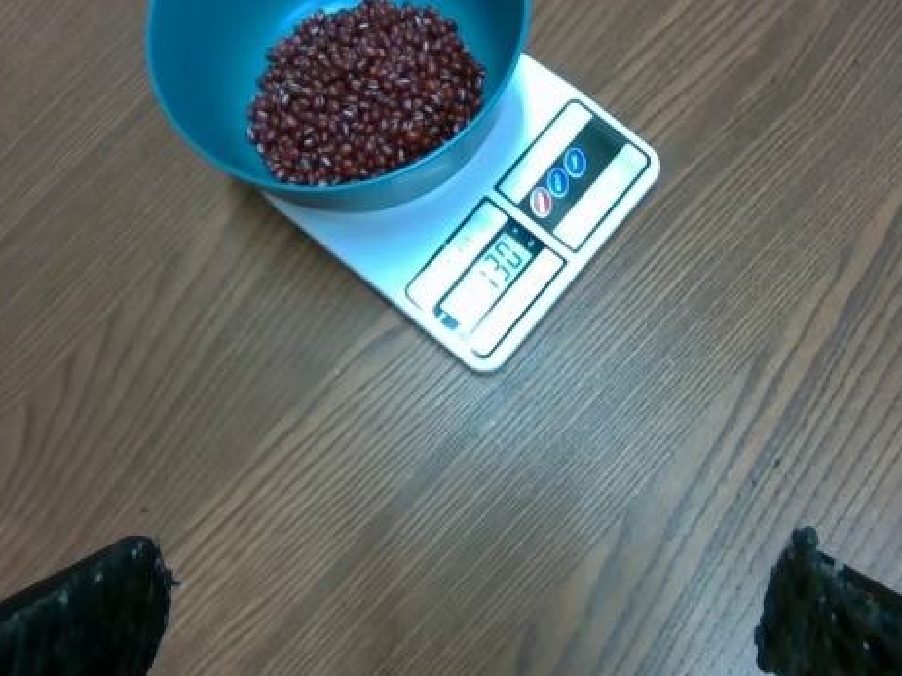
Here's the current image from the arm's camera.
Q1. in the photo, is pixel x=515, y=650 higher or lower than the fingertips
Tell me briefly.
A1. Pixel x=515, y=650 is lower in the photo.

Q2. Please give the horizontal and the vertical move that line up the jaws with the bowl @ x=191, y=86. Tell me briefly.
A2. Adjust 13.0cm left and 5.4cm up.

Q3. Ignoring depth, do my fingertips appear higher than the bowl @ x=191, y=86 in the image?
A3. No.

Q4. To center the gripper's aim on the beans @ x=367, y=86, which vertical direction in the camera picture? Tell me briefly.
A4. Move the hand up.

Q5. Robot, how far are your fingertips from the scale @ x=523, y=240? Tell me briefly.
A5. My estimate: 25.1cm.

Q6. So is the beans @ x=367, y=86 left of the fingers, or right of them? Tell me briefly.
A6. That's left.

